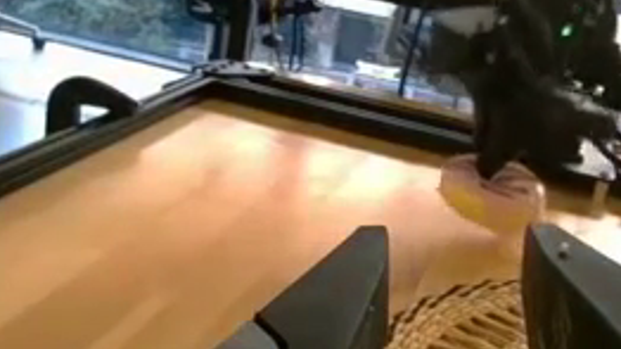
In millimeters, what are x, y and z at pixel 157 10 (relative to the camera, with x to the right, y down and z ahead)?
(-684, -748, 3539)

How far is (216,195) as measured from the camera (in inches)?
23.92

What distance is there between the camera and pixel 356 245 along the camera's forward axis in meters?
0.094

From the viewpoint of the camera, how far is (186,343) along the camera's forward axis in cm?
42.7

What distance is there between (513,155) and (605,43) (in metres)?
0.173

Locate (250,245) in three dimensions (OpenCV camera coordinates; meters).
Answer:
(-0.040, 0.048, 0.538)

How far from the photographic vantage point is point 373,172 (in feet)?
2.305

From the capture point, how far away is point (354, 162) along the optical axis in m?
0.716

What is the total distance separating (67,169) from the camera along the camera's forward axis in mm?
619

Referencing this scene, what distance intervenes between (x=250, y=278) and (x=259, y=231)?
0.223ft

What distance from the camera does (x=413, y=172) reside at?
71.7cm

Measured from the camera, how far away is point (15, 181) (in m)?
0.573

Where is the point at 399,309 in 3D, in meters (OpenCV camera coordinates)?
(0.057, 0.084, 0.484)

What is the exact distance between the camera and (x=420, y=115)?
82.8 centimetres

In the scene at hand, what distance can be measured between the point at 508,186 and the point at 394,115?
233 mm

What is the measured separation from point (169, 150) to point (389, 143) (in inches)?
8.83
